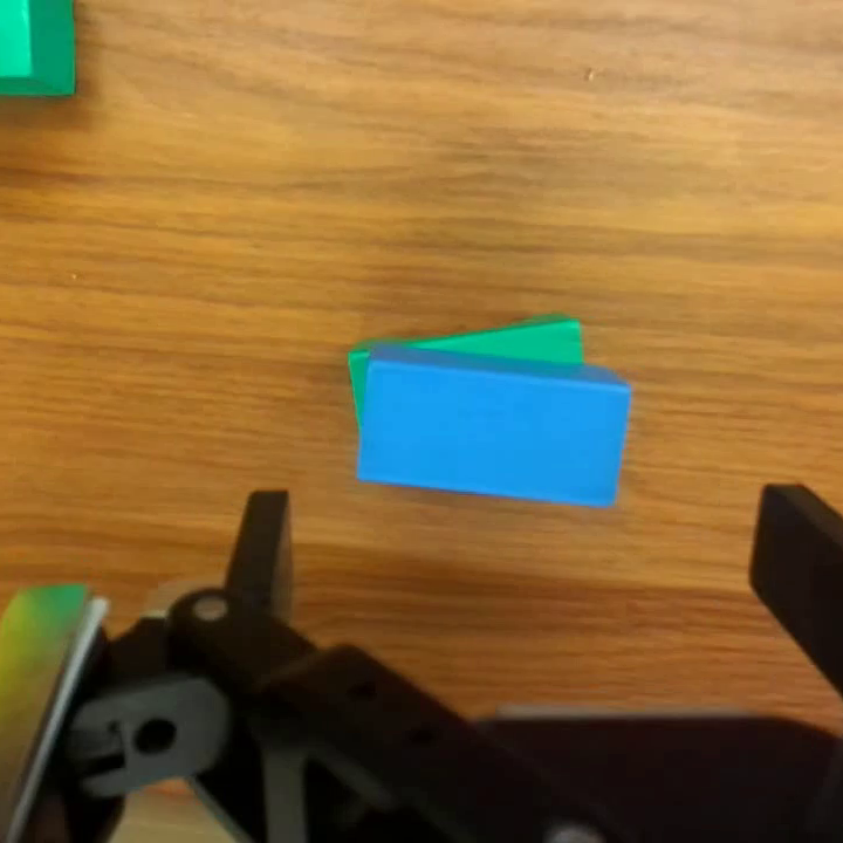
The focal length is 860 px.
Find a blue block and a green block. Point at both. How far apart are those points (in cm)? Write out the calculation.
Blue block: at (494, 426), depth ≈ 20.4 cm
Green block: at (541, 341), depth ≈ 23.3 cm
Gap in the image plane ≈ 2.8 cm
Depth gap = 23.3 - 20.4 = 2.9 cm
Distance = sqrt(gap in the image plane^2 + depth gap^2) = sqrt(2.8^2 + 2.9^2) = 4.0 cm
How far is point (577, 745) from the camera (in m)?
0.09
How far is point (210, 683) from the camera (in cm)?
10.6
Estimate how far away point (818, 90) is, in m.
0.23
